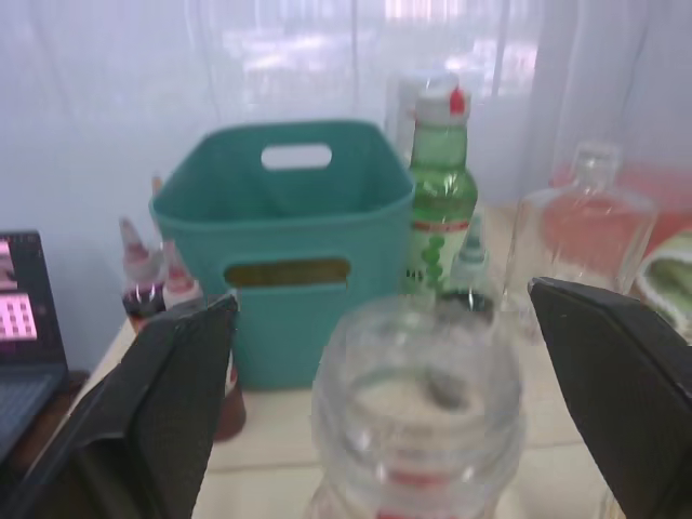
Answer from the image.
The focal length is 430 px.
estimated 3D distance, the spot at (623, 317) to the spot at (21, 427): 80.9 cm
the spot at (21, 427) observed depth: 62.7 cm
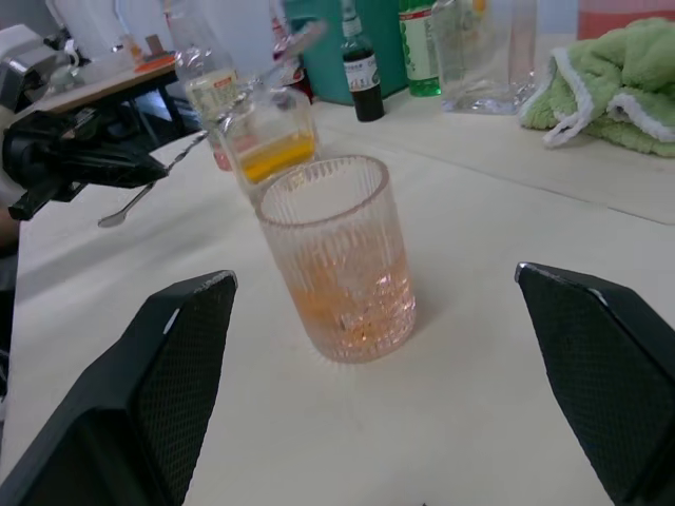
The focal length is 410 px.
estimated 3D distance, the spot at (610, 306) to the spot at (460, 168): 32.5 cm
the spot at (608, 183) observed depth: 30.1 cm
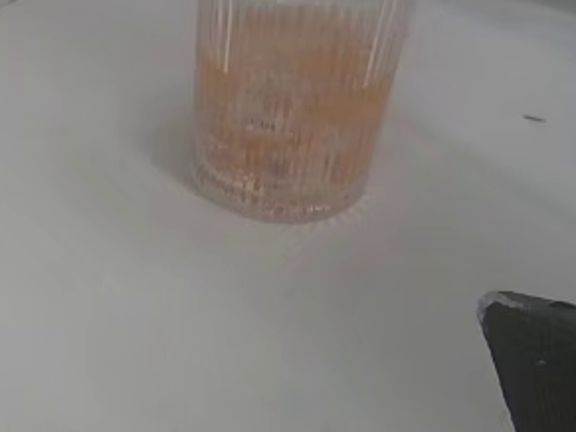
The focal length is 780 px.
estimated 3D distance, the spot at (210, 413) to the spot at (553, 169): 17.3 cm
the spot at (553, 169) observed depth: 31.9 cm
